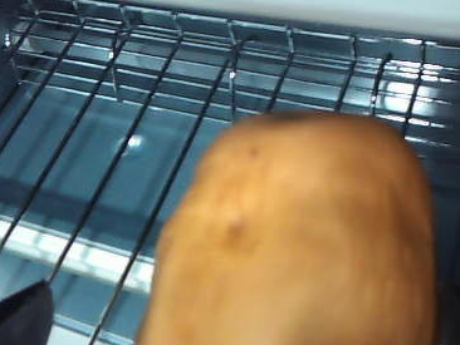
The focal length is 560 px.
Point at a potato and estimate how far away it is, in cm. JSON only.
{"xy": [294, 289], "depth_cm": 8.9}
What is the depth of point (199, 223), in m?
0.100
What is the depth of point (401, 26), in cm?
5.9
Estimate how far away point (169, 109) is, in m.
0.265
